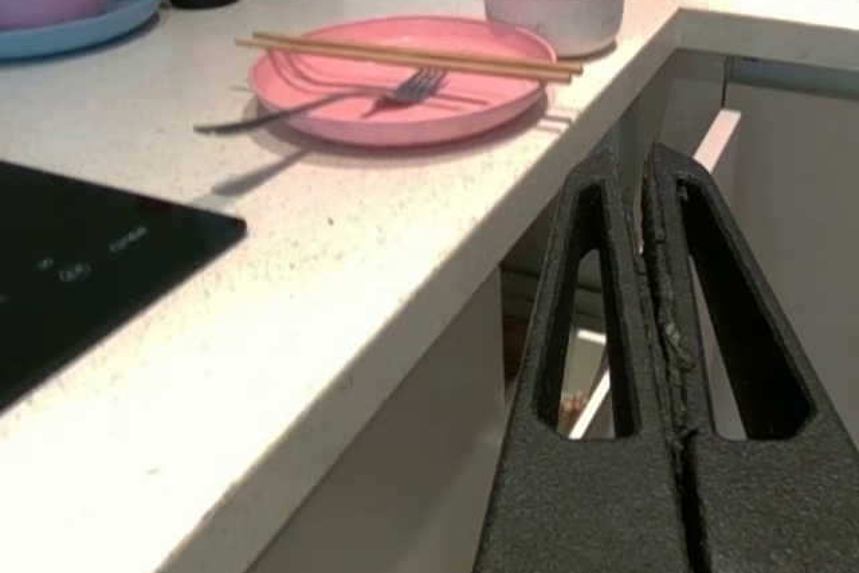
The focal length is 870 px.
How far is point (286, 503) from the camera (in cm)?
33.7
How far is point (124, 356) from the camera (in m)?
0.366
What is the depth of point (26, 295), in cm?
39.5
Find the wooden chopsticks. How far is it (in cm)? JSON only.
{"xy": [410, 57], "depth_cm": 59.5}
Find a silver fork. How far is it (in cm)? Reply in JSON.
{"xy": [317, 105], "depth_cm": 55.5}
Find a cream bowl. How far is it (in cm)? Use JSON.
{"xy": [553, 0], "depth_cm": 65.8}
